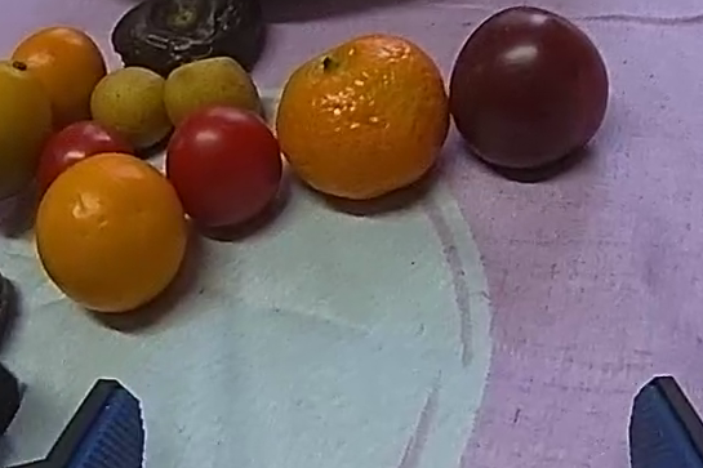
To push the red tomato at pixel [223, 163] toward the orange at pixel [366, 111], which side of the red tomato at pixel [223, 163] does my hand go on, right or left, from the camera's view?

Left.

To push the red tomato at pixel [223, 163] aside, should the gripper travel along the right or left part of the frame?

Left.

